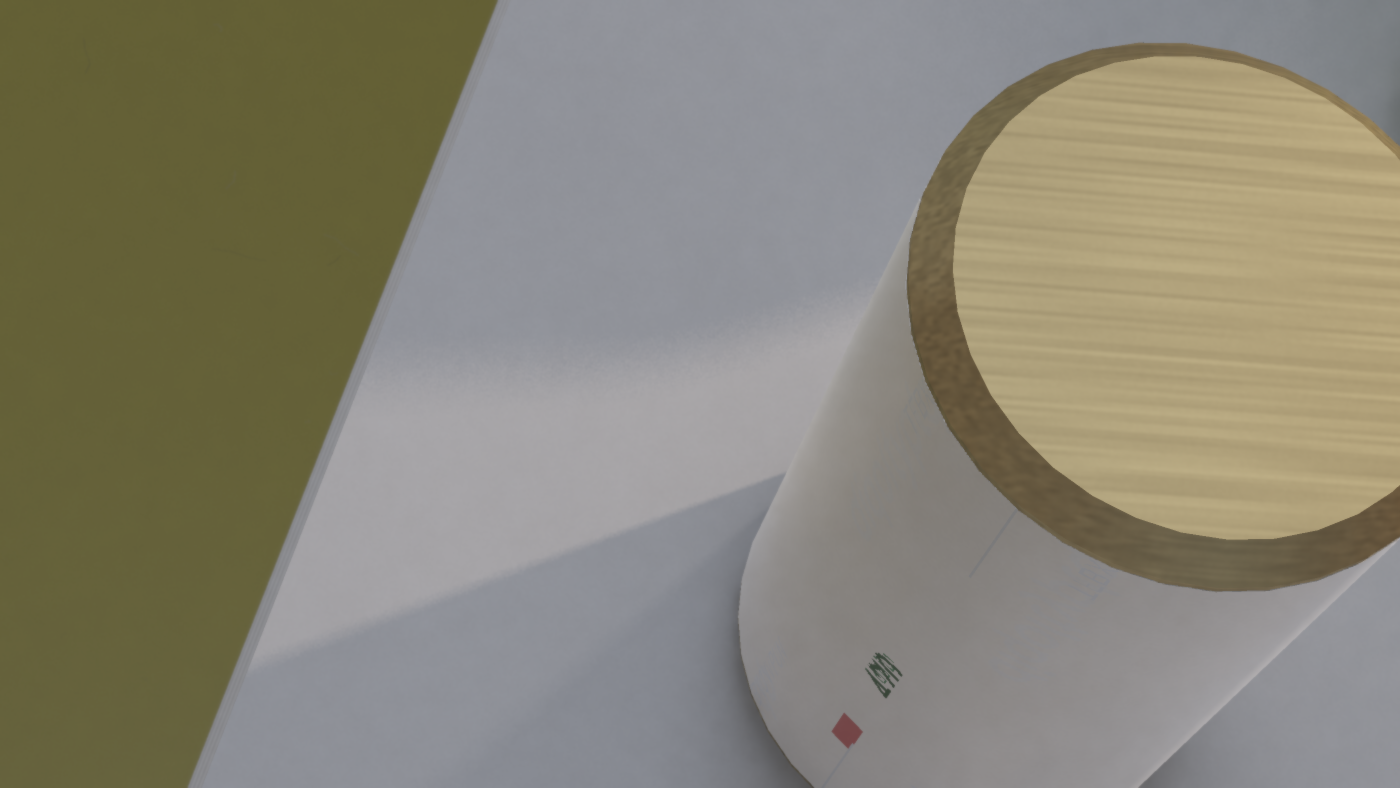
Question: what is distance of the can at (1090,433) to the camera
Reply in plain English.
Answer: It's 317mm away.

Question: What's the camera-distance offset of the spot at pixel (219,202) beyond the spot at pixel (913,506)? Reply in plain English.
Answer: 868mm.

Question: what depth is the spot at pixel (1282,489) at
Reply in plain English.
Answer: It's 318mm away.

